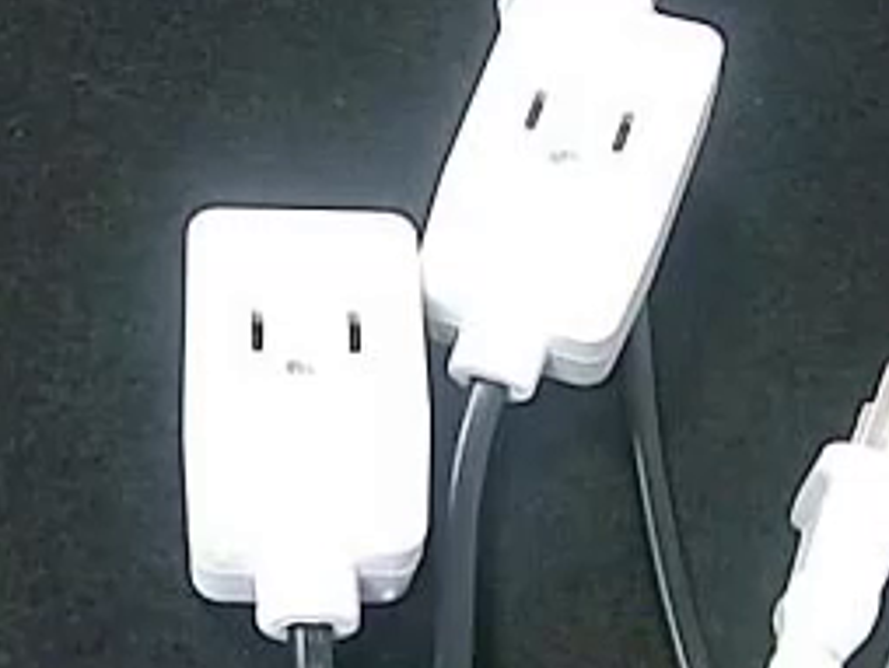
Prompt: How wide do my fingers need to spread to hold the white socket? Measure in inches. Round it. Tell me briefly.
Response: About 1 inch across.

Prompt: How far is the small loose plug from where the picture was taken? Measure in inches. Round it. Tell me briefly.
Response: About 7 inches from the camera.

